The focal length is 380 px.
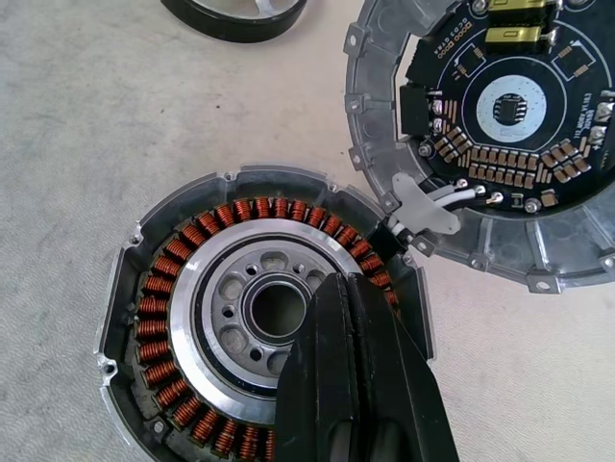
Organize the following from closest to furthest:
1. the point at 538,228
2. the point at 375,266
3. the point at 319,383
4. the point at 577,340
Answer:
the point at 319,383 < the point at 538,228 < the point at 375,266 < the point at 577,340

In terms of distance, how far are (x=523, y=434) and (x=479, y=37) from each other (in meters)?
0.12

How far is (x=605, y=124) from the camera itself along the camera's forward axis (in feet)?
0.23

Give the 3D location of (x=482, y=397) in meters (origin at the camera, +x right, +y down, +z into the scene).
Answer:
(0.059, 0.054, 0.123)

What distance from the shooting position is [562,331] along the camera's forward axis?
142mm

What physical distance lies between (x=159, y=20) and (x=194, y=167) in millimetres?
73

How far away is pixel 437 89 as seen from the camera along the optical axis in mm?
89

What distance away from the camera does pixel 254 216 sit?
108 mm

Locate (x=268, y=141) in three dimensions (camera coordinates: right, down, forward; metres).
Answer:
(-0.013, -0.035, 0.146)

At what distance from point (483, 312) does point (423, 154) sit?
0.07m

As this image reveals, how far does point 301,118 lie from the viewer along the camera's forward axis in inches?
6.11

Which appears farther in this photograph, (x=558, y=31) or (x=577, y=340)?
(x=577, y=340)

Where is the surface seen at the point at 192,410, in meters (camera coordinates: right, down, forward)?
(-0.026, 0.041, 0.087)

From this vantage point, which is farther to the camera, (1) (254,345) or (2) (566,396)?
(2) (566,396)

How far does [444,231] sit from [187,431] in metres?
0.08

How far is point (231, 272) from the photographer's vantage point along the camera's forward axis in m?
0.10

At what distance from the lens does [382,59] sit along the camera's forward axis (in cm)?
9.1

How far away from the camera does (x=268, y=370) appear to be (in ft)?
0.31

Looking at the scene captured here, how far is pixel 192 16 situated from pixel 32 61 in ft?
0.20

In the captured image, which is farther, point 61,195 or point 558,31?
point 61,195

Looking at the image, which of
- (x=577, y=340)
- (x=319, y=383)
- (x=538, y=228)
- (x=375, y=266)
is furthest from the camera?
(x=577, y=340)

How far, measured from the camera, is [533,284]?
8.4cm

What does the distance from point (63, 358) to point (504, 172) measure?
0.392 ft
